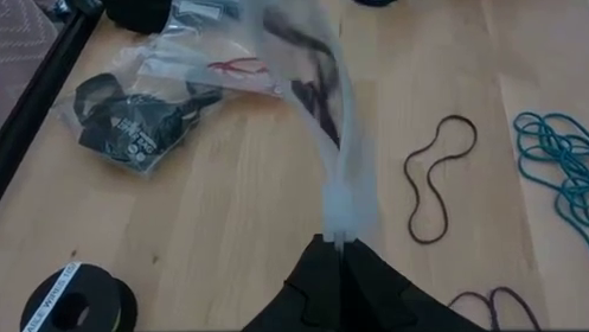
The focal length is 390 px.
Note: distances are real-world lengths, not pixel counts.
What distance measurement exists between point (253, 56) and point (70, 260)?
26.6cm

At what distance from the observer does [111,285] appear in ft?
0.895

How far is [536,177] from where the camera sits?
33.9 cm

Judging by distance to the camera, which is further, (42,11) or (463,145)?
(42,11)

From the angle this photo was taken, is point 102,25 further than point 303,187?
Yes

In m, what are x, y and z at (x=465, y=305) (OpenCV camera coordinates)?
(0.130, 0.106, 0.283)

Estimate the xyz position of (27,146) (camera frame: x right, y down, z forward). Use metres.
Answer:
(-0.263, -0.019, 0.383)

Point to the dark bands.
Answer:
[319,85]

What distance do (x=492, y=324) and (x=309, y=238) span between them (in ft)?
0.499

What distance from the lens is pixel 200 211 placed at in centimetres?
33.7

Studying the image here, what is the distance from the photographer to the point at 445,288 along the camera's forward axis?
29.1 cm

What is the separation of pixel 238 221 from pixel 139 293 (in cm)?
9.6

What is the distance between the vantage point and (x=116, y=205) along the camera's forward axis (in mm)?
344

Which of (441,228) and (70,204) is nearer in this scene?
(441,228)

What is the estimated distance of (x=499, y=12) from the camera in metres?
0.464

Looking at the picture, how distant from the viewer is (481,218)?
1.052 ft

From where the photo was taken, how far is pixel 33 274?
0.313m

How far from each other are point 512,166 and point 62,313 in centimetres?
38.7
